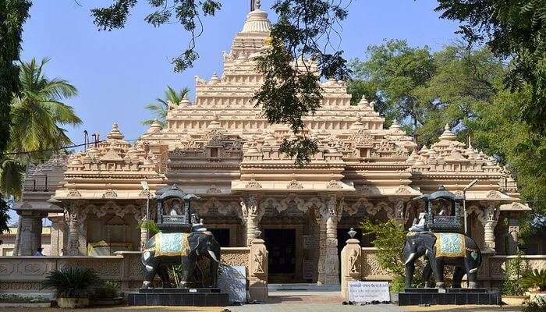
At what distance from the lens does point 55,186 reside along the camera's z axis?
41.3m

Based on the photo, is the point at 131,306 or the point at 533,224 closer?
the point at 131,306

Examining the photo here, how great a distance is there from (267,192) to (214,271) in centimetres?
1087

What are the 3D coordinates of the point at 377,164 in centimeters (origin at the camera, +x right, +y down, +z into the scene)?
(376, 30, 3600)

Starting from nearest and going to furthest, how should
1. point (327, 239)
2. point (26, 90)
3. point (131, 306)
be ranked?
point (131, 306), point (327, 239), point (26, 90)

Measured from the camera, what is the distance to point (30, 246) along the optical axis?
40312 millimetres

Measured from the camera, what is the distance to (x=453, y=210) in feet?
79.5

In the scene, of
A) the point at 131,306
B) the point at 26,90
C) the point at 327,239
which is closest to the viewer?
the point at 131,306

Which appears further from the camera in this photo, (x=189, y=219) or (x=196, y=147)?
(x=196, y=147)

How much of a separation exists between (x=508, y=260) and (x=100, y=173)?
16.6 meters

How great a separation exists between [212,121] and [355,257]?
16229 mm

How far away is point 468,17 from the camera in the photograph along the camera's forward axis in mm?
17781

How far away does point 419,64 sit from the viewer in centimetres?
6275

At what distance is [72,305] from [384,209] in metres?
16.9

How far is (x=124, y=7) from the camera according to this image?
700 inches

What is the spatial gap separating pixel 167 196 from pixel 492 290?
8127mm

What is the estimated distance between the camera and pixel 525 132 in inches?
1442

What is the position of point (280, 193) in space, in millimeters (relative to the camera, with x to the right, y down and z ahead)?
(252, 1261, 33906)

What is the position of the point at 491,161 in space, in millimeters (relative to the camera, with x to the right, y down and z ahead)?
(8708, 234, 39781)

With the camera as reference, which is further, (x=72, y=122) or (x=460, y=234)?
(x=72, y=122)

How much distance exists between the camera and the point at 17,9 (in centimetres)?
1891

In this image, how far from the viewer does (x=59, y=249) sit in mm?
45062

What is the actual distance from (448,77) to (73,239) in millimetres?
27757
